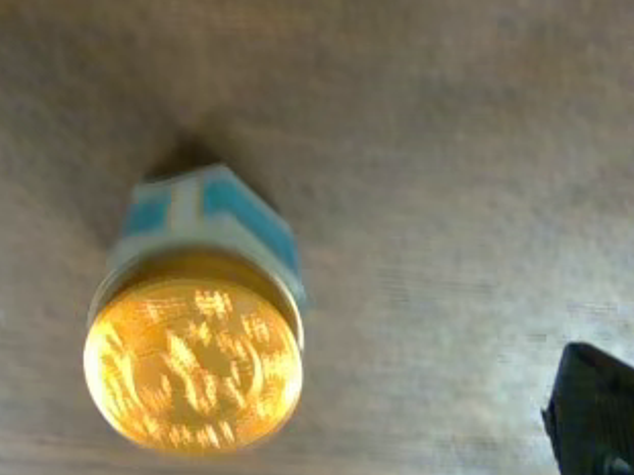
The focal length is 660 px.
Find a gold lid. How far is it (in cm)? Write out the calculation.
Pixel: (192, 370)
Opposite edges: (84, 353), (298, 353)
Span in pixels = 298 - 84 = 214 px
Physical span ≈ 3.9 cm
Distance = focal length * physical span / span in pixels = 660 * 3.9 / 214 = 12.0 cm
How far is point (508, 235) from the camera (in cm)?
17.5
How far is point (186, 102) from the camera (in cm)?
16.6
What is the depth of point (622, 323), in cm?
18.3
